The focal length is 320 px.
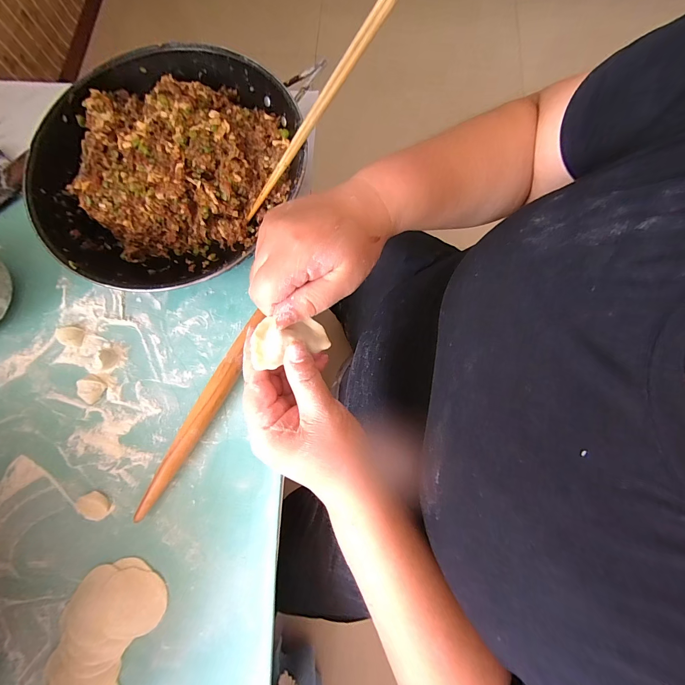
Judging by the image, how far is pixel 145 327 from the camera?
0.410 m

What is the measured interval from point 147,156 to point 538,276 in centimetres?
43.0

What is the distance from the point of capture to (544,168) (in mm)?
266

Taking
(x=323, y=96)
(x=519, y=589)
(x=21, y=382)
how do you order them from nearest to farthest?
(x=519, y=589)
(x=323, y=96)
(x=21, y=382)

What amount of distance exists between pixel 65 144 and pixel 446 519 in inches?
22.15

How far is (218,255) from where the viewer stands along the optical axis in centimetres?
42.9

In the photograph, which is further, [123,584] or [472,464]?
[123,584]

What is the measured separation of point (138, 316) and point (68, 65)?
5.234 ft

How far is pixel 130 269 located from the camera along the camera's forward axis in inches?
15.61

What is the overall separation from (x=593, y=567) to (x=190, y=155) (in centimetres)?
48.7

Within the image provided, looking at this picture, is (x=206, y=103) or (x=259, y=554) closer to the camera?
(x=259, y=554)

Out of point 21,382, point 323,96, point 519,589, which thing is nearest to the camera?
point 519,589

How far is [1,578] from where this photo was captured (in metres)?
0.344

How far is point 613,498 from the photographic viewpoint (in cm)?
13.1

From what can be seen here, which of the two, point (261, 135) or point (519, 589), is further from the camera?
point (261, 135)

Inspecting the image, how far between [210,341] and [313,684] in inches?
32.14

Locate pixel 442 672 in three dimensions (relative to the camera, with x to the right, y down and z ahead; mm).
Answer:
(60, 200, 195)

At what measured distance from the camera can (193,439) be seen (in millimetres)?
357

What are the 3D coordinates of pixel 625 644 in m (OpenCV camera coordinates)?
(0.104, 0.111, 0.118)

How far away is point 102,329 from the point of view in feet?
1.338

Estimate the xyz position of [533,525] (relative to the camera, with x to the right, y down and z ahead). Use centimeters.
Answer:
(8.6, 8.3, 14.6)

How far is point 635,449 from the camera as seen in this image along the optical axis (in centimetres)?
13.3

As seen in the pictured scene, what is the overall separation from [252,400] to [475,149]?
0.250m
